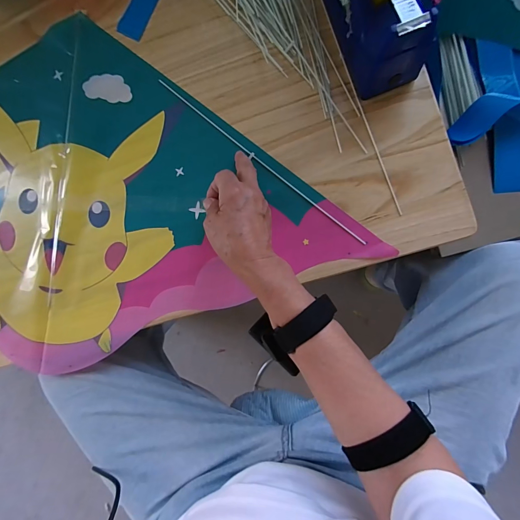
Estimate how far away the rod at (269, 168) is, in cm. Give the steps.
Edge pixels: (159, 81), (364, 244)
True span ≈ 34.7 cm
Apparent span = √((364 - 159)² + (244 - 81)²) = 262 px
Focal length ≈ 300 px
Distance from the camera = focal length · true span / apparent span = 300 · 34.7 / 262 = 39.7 cm
